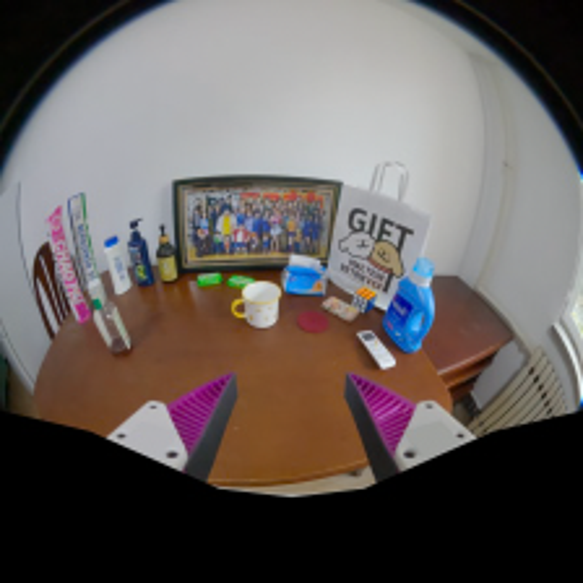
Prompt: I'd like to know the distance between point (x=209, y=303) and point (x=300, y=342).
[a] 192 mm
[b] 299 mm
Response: b

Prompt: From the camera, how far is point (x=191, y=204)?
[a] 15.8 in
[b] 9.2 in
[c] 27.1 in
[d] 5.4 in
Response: c

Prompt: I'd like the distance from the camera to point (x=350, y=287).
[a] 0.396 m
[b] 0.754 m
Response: b

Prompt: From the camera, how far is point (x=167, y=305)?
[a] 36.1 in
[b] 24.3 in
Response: b

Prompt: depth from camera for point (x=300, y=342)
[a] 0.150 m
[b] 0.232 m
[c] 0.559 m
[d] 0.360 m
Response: c

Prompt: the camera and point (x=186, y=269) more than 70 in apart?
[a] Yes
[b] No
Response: b

